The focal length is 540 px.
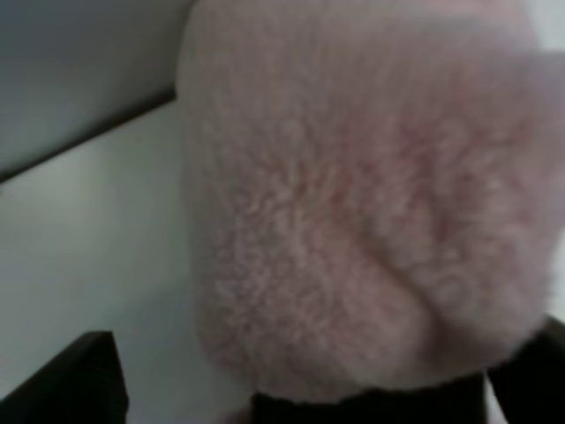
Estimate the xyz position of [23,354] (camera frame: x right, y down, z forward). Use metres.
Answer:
(-0.072, 0.041, 0.152)

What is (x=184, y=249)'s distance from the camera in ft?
0.49

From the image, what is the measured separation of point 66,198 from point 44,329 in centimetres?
3.7

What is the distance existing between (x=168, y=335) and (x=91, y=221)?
0.04m

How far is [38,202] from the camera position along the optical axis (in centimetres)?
15.3

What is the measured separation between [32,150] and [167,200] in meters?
0.04

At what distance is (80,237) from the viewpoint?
0.15m

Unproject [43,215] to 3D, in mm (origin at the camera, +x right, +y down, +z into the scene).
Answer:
(-67, 2, 153)

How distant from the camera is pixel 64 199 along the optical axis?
153 millimetres

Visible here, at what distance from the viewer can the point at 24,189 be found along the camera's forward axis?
0.15 m

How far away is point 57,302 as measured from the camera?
151 millimetres

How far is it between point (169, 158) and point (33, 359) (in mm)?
68

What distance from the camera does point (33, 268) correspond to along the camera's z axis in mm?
152

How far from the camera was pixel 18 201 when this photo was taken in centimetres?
15.4

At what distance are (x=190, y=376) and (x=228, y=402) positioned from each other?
0.50 inches

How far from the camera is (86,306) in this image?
150mm

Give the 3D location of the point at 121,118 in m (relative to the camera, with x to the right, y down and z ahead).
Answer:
(-0.045, -0.026, 0.153)
